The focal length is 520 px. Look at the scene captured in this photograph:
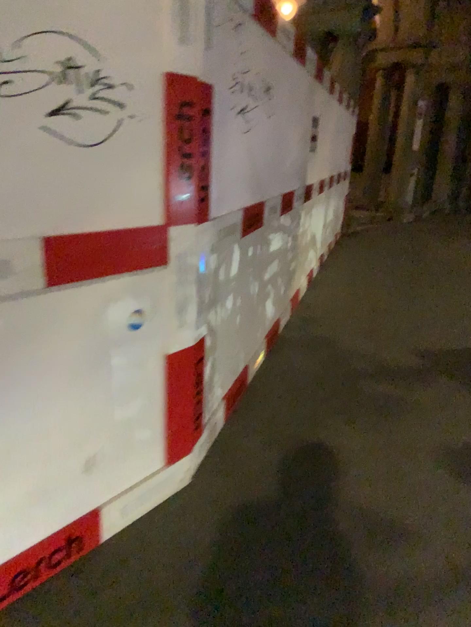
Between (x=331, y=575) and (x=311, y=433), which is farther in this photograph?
(x=311, y=433)

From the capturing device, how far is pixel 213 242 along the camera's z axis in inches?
88.7

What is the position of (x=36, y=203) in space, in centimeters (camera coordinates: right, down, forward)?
(-56, -29, 146)

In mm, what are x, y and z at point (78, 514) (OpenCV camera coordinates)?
(-550, 733, 1828)

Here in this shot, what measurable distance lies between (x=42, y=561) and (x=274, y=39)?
2.71 metres

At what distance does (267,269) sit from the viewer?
11.3ft

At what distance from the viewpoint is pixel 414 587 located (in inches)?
70.4

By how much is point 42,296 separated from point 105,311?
0.25m

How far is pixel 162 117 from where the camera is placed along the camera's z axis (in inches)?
69.0

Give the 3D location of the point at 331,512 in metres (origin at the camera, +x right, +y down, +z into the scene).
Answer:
(0.40, 0.85, 2.14)

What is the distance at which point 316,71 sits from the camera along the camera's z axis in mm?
4547

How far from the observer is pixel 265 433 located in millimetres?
2725

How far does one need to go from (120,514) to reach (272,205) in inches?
80.7

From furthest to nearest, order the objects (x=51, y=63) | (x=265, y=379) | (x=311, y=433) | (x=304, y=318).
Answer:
(x=304, y=318) > (x=265, y=379) > (x=311, y=433) > (x=51, y=63)

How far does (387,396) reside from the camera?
3.23 m

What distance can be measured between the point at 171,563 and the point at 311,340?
8.22ft

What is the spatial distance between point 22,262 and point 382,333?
3.42m

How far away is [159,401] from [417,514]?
1.17m

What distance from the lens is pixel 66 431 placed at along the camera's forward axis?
5.64 feet

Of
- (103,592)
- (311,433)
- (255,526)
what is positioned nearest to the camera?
(103,592)

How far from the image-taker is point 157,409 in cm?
205

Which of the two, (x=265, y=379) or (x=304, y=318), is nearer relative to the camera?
(x=265, y=379)
